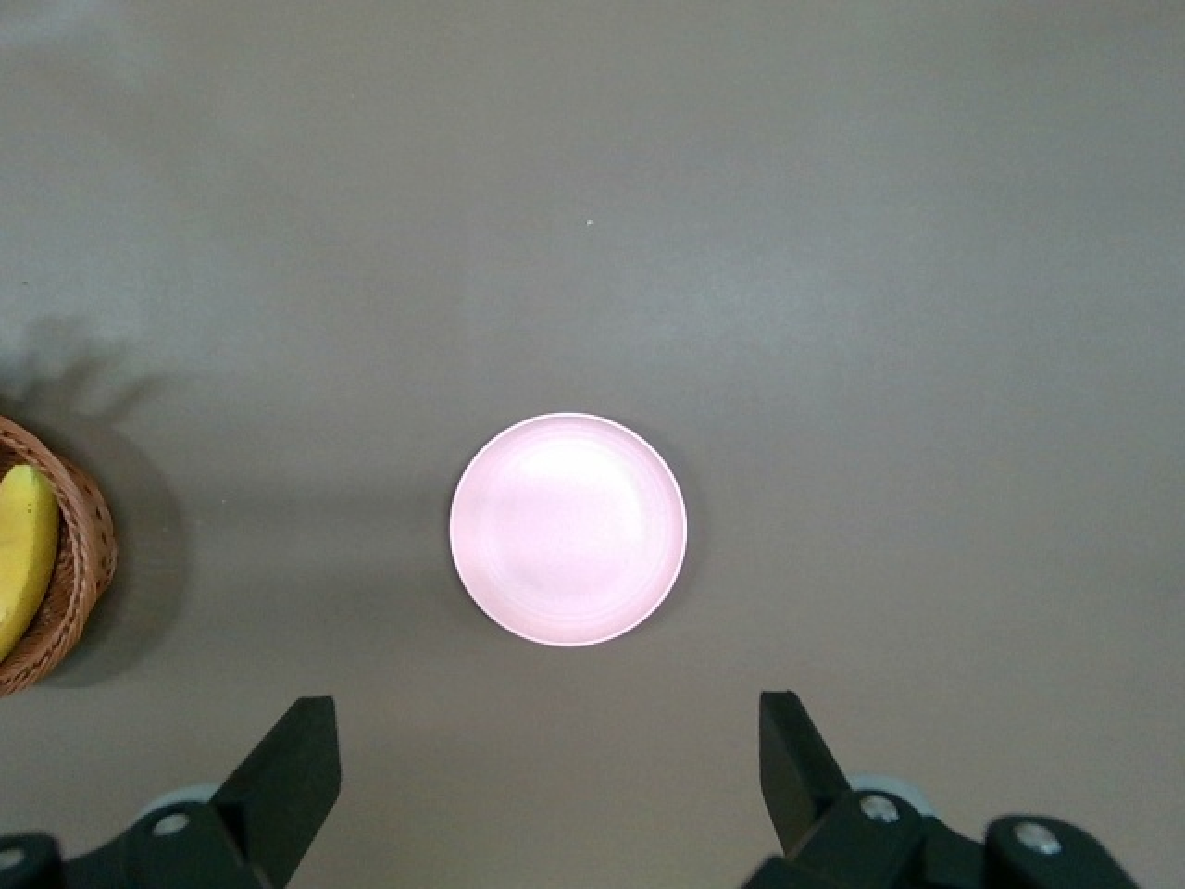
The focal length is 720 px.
> Judging by the image, how wide do you think the pink plate is?
199 millimetres
